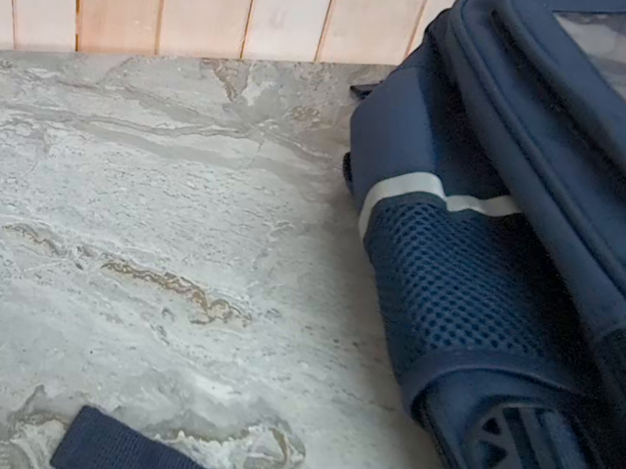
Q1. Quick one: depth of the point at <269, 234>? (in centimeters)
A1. I'd say 31.3 centimeters.

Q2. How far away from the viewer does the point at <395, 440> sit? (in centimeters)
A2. Approximately 25.0 centimeters.

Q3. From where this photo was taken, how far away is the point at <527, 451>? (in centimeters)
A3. Somewhere near 20.9 centimeters.

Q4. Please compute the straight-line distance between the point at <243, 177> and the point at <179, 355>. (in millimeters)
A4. Roughly 126 millimeters in a straight line.

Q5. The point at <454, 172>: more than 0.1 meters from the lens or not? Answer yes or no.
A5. yes

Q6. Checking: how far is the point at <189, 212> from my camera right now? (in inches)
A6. It's about 12.1 inches away.

